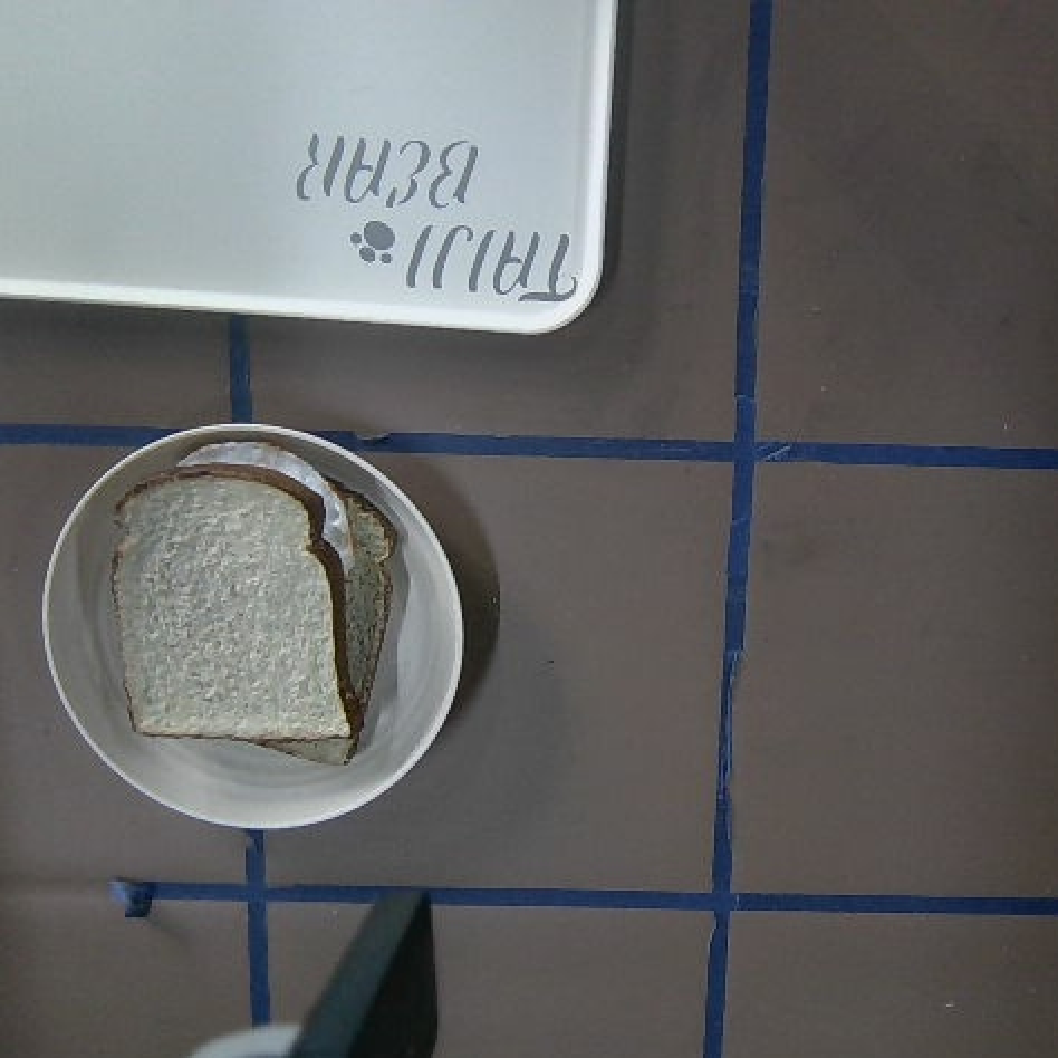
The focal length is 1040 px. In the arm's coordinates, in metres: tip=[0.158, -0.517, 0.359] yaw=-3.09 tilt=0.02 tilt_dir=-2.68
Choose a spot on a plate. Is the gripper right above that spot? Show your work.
Plate: at (226, 782)
Where the gripper would land: (677, 578)
Error right in the picture ≈ -0.227 m
Error up in the picture ≈ -0.096 m
Picture right, in the arm's axes = (cos(yaw), sin(yaw)) = (cos(-3.09), sin(-3.09)) = (-0.999, -0.052)
Picture up, in the arm's axes = (-sin(yaw), cos(yaw)) = (0.052, -0.999)
Move = error right × picture right + error up × picture up = -0.227 × (-0.999, -0.052) + (-0.096) × (0.052, -0.999) = (0.222, 0.108) m
New position = tip + move = (0.158, -0.517) + (0.222, 0.108) = (0.380, -0.409) m
Length of the move = √(0.222² + 0.108²) = 0.247 m
Lined up (within 0.02 m)? 0.247 ≥ 0.02, so no
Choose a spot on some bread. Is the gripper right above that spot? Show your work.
Bread: at (226, 574)
Where the gripper would land: (677, 578)
Error right in the picture ≈ -0.204 m
Error up in the picture ≈ 0.014 m
Picture right, in the arm's axes = (cos(yaw), sin(yaw)) = (cos(-3.09), sin(-3.09)) = (-0.999, -0.052)
Picture up, in the arm's axes = (-sin(yaw), cos(yaw)) = (0.052, -0.999)
Move = error right × picture right + error up × picture up = -0.204 × (-0.999, -0.052) + 0.014 × (0.052, -0.999) = (0.205, -0.003) m
New position = tip + move = (0.158, -0.517) + (0.205, -0.003) = (0.363, -0.520) m
Length of the move = √(0.205² + (-0.003)²) = 0.205 m
Lined up (within 0.02 m)? 0.205 ≥ 0.02, so no
